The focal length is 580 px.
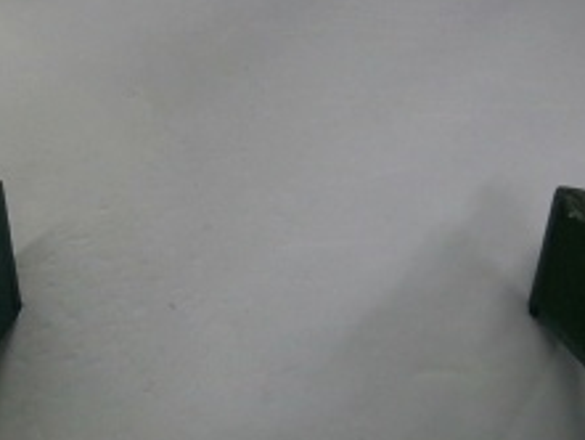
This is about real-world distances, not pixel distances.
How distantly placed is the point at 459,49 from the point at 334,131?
0.036 metres

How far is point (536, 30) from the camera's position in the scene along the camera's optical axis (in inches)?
5.25

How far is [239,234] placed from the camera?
4.08 inches

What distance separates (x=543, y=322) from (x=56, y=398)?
0.081 meters

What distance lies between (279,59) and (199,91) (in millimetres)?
19

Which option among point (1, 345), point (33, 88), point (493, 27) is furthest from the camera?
point (493, 27)

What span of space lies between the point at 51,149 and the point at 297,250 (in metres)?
0.051

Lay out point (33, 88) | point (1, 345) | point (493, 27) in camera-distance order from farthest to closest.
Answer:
1. point (493, 27)
2. point (33, 88)
3. point (1, 345)

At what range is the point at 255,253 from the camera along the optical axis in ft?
0.336

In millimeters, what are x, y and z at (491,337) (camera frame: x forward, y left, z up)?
(101, -33, -20)

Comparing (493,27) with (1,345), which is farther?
(493,27)

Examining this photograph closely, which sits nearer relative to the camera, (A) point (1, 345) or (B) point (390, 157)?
(A) point (1, 345)

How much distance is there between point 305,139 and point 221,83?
0.021 meters

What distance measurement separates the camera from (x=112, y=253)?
0.099 meters

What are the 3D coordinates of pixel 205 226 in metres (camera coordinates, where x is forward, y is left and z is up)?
(0.103, 0.016, -0.001)

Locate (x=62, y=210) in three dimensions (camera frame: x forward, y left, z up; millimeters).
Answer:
(101, 42, 2)

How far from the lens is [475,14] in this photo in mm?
133

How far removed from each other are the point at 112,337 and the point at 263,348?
0.083 feet

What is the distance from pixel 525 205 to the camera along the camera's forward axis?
0.113 metres

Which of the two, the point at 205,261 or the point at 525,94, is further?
the point at 525,94

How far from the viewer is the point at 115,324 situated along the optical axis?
3.70 inches

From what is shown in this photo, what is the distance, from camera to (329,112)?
117mm

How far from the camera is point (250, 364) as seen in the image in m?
0.094
